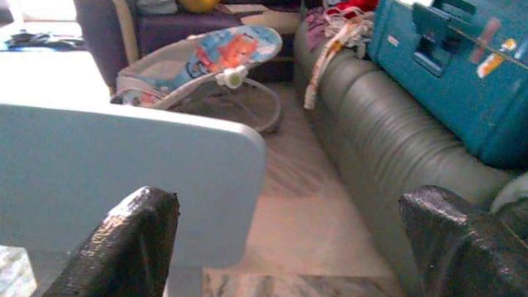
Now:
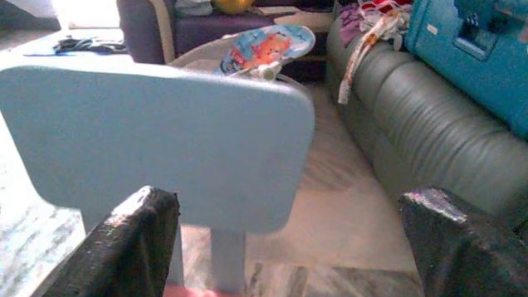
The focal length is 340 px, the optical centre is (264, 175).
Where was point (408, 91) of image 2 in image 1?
[370, 101]
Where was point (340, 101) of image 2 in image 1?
[306, 106]
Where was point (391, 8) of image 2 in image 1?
[355, 15]
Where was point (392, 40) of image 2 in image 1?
[356, 47]
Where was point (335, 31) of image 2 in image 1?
[301, 35]
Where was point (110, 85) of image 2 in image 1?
[48, 125]
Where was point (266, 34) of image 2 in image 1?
[232, 35]
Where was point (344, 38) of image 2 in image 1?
[309, 43]
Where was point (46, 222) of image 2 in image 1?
hidden
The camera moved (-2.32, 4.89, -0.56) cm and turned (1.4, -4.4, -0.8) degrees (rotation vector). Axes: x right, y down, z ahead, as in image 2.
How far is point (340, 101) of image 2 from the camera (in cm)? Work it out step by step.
Same point in image 1: (306, 106)
Lens distortion: small
Corrected for the turn = (306, 106) rotated by (-1.4, 4.4, 0.8) degrees = (333, 115)
Shift in y = 115 - 101 = 14 px
Pixels from centre = 115 - 175 = -60 px
Depth = (focal length · move down - pixels from centre · move ahead) / shift = (340 · 4.89 - (-60) · (-0.56)) / 14 = (1662.6 - 33.6) / 14 = 1629 / 14 = 116.4 cm
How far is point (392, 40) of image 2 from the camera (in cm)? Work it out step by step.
Same point in image 1: (356, 47)
Lens distortion: small
Corrected for the turn = (356, 47) rotated by (-1.4, 4.4, 0.8) degrees = (385, 55)
Shift in y = 55 - 40 = 15 px
Pixels from centre = 55 - 175 = -120 px
Depth = (focal length · move down - pixels from centre · move ahead) / shift = (340 · 4.89 - (-120) · (-0.56)) / 15 = (1662.6 - 67.2) / 15 = 1595.4 / 15 = 106.4 cm
